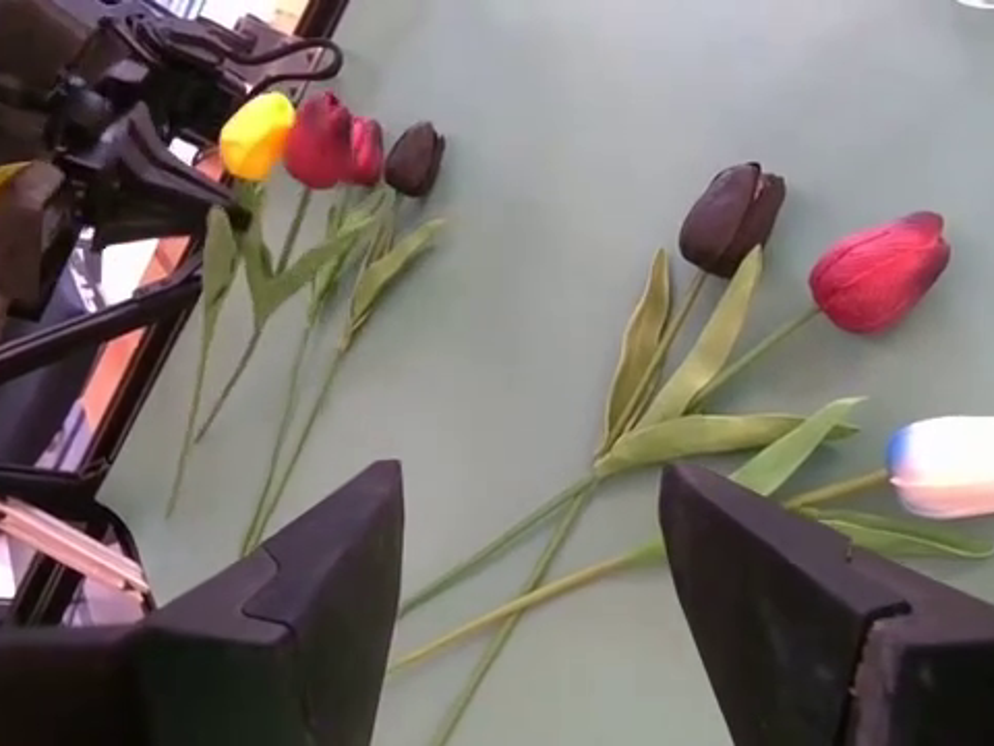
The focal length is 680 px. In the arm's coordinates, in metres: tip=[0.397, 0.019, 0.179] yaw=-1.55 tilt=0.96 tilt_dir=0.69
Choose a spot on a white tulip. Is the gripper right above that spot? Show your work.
White tulip: at (978, 465)
Spot straight below the gripper: (852, 552)
Gap right in the picture ≈ 0.044 m
Gap up in the picture ≈ 0.021 m
Picture right, in the arm's axes = (cos(yaw), sin(yaw)) = (cos(-1.55), sin(-1.55)) = (0.021, -1.000)
Picture up, in the arm's axes = (-sin(yaw), cos(yaw)) = (1.000, 0.021)
Move = gap right * picture right + gap up * picture up = 0.044 * (0.021, -1.000) + 0.021 * (1.000, 0.021) = (0.022, -0.044) m
Target = tip + move = (0.397, 0.019) + (0.022, -0.044) = (0.419, -0.025) m
Length of the move = sqrt(0.022^2 + (-0.044)^2) = 0.049 m
Lined up (within 0.02 m)? 0.049 >= 0.02, so no
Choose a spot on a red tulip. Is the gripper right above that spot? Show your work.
Red tulip: at (876, 270)
Spot straight below the gripper: (852, 552)
Gap right in the picture ≈ 0.030 m
Gap up in the picture ≈ 0.090 m
Picture right, in the arm's axes = (cos(yaw), sin(yaw)) = (cos(-1.55), sin(-1.55)) = (0.021, -1.000)
Picture up, in the arm's axes = (-sin(yaw), cos(yaw)) = (1.000, 0.021)
Move = gap right * picture right + gap up * picture up = 0.030 * (0.021, -1.000) + 0.090 * (1.000, 0.021) = (0.091, -0.028) m
Target = tip + move = (0.397, 0.019) + (0.091, -0.028) = (0.488, -0.009) m
Length of the move = sqrt(0.091^2 + (-0.028)^2) = 0.095 m
Lined up (within 0.02 m)? 0.095 >= 0.02, so no
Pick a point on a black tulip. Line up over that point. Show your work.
Black tulip: at (732, 214)
Spot straight below the gripper: (852, 552)
Gap right in the picture ≈ -0.014 m
Gap up in the picture ≈ 0.129 m
Picture right, in the arm's axes = (cos(yaw), sin(yaw)) = (cos(-1.55), sin(-1.55)) = (0.021, -1.000)
Picture up, in the arm's axes = (-sin(yaw), cos(yaw)) = (1.000, 0.021)
Move = gap right * picture right + gap up * picture up = -0.014 * (0.021, -1.000) + 0.129 * (1.000, 0.021) = (0.129, 0.017) m
Target = tip + move = (0.397, 0.019) + (0.129, 0.017) = (0.526, 0.036) m
Length of the move = sqrt(0.129^2 + 0.017^2) = 0.130 m
Lined up before moving (within 0.02 m)? 0.130 >= 0.02, so no
